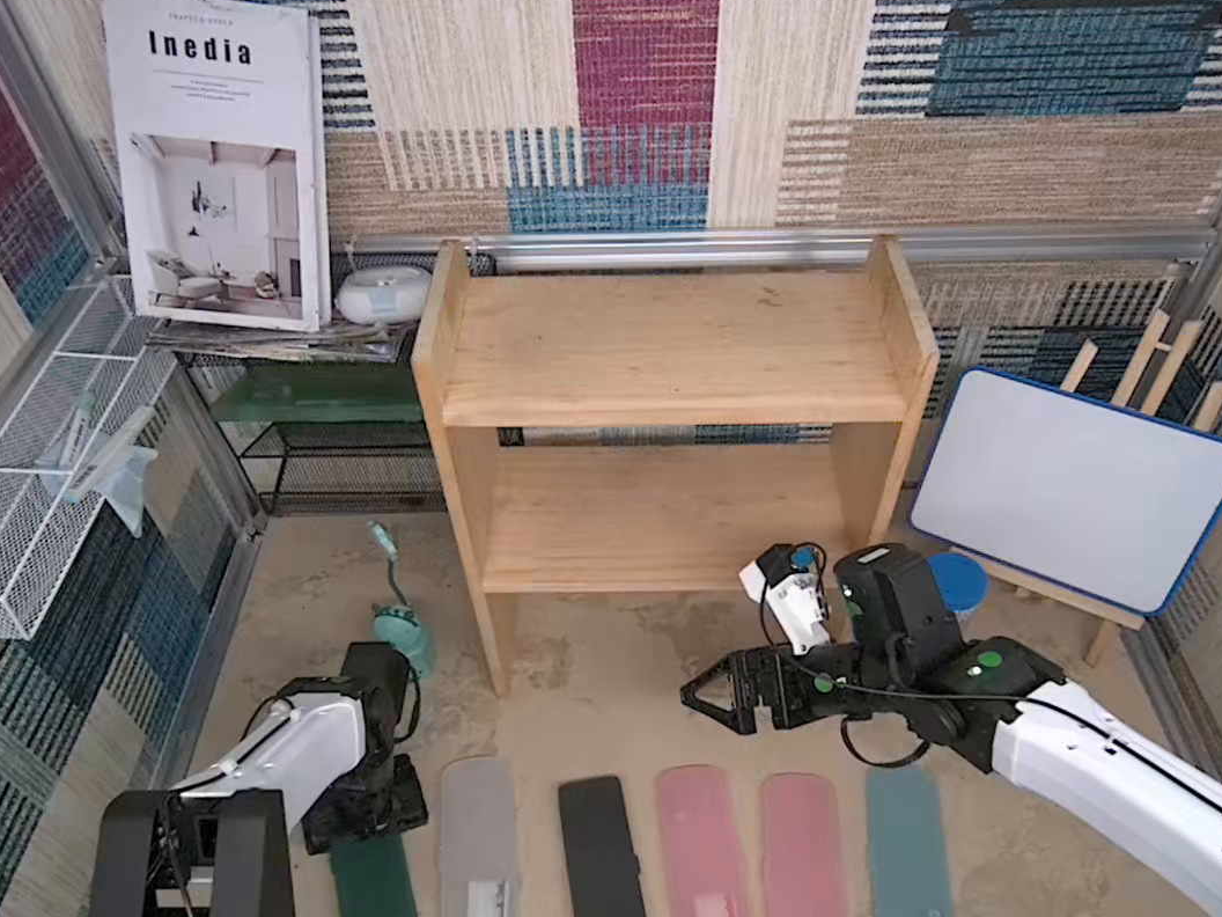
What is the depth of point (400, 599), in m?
1.011
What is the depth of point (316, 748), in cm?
60.1
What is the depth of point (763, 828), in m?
0.925
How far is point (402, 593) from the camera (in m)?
1.008
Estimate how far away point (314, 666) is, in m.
1.069
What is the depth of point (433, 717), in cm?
102.4
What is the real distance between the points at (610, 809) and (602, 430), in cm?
51.8
